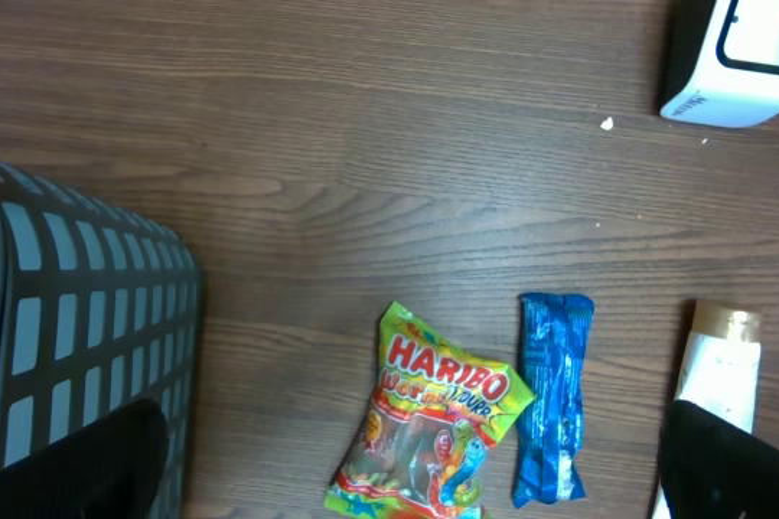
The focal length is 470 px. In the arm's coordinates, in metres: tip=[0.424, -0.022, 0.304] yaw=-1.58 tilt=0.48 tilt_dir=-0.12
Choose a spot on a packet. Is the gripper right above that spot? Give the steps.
Packet: pixel (450, 398)
Where the gripper would land: (384, 305)
Error right in the picture ≈ 0.053 m
Error up in the picture ≈ -0.072 m
Picture right, in the arm's axes = (cos(yaw), sin(yaw)) = (cos(-1.58), sin(-1.58)) = (-0.009, -1.000)
Picture up, in the arm's axes = (-sin(yaw), cos(yaw)) = (1.000, -0.009)
Move = error right × picture right + error up × picture up = 0.053 × (-0.009, -1.000) + (-0.072) × (1.000, -0.009) = (-0.072, -0.052) m
New position = tip + move = (0.424, -0.022) + (-0.072, -0.052) = (0.352, -0.074) m
Length of the move = √((-0.072)² + (-0.052)²) = 0.089 m
Lined up (within 0.02 m)? 0.089 ≥ 0.02, so no
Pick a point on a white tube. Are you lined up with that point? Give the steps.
White tube: pixel (719, 369)
Where the gripper would land: (384, 305)
Error right in the picture ≈ 0.268 m
Error up in the picture ≈ -0.047 m
Picture right, in the arm's axes = (cos(yaw), sin(yaw)) = (cos(-1.58), sin(-1.58)) = (-0.009, -1.000)
Picture up, in the arm's axes = (-sin(yaw), cos(yaw)) = (1.000, -0.009)
Move = error right × picture right + error up × picture up = 0.268 × (-0.009, -1.000) + (-0.047) × (1.000, -0.009) = (-0.049, -0.268) m
New position = tip + move = (0.424, -0.022) + (-0.049, -0.268) = (0.375, -0.290) m
Length of the move = √((-0.049)² + (-0.268)²) = 0.272 m
Lined up (within 0.02 m)? 0.272 ≥ 0.02, so no
